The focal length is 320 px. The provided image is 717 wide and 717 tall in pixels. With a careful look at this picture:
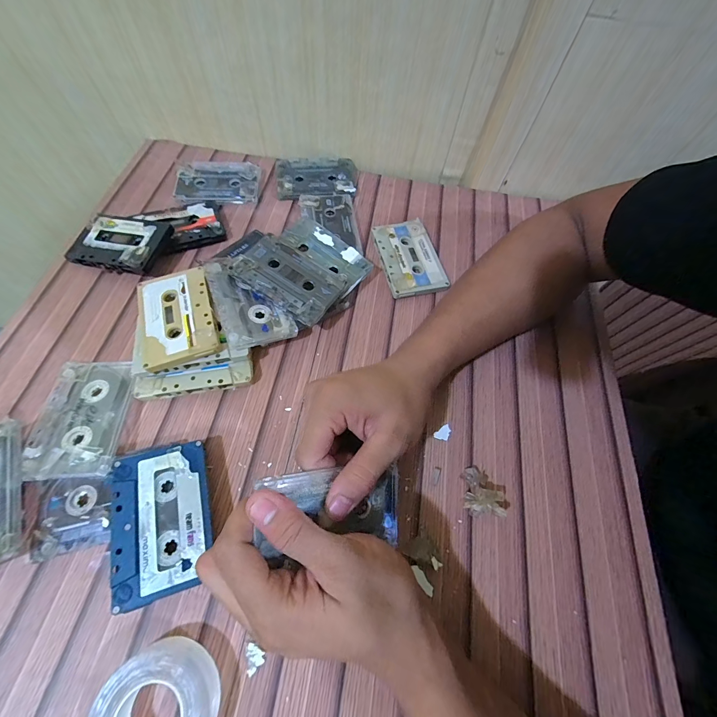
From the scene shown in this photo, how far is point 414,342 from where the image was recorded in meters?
0.267

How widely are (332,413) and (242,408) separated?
12.1cm

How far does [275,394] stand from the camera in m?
0.301

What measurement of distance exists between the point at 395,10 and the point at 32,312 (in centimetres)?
44.7

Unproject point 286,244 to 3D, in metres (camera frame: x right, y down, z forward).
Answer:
(-0.075, -0.119, 0.337)

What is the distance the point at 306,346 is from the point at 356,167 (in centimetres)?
28.4

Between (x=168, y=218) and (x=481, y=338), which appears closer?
(x=481, y=338)

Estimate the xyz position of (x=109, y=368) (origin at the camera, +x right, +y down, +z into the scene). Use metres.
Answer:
(-0.227, 0.009, 0.296)

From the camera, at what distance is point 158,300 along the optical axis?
0.998 feet

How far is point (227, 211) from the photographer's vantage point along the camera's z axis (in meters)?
0.398

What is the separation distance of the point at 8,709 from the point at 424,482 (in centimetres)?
30.6

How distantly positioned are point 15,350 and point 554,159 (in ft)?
2.009

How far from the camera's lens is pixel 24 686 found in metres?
0.208

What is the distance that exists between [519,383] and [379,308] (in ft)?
0.520

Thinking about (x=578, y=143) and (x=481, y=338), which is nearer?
(x=481, y=338)

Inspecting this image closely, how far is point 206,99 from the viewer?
15.43 inches

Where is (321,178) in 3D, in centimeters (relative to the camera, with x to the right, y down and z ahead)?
(-4.8, -23.1, 41.6)

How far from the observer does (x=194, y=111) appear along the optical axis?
15.94 inches

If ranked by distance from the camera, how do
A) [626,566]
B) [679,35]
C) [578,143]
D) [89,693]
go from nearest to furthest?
[89,693] → [626,566] → [679,35] → [578,143]

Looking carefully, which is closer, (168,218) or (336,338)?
(336,338)

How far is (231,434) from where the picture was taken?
28.3 cm

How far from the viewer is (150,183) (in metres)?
0.407

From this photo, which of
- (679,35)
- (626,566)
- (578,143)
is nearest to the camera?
(626,566)
